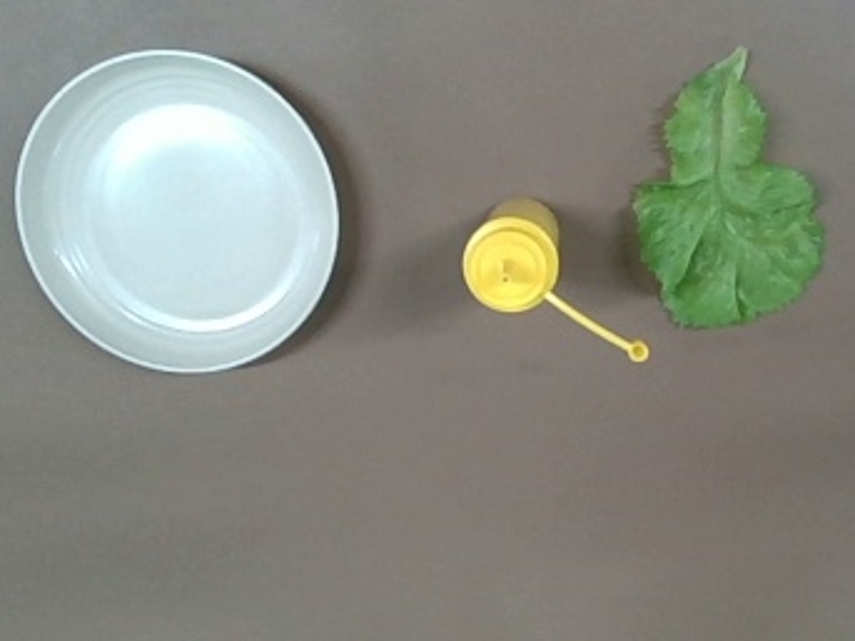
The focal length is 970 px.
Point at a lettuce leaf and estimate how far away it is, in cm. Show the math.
Location: (726, 213)
Opposite edges: (671, 110), (771, 311)
Apparent span = √((771 − 671)² + (311 − 110)²) = 225 px
True span ≈ 14.3 cm
Distance = focal length × true span ÷ apparent span = 970 × 14.3 ÷ 225 = 61.6 cm
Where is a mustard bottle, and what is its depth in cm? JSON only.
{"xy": [512, 258], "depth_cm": 46.8}
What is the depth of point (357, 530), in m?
0.663
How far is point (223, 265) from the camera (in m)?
0.615
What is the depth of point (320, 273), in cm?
60.2
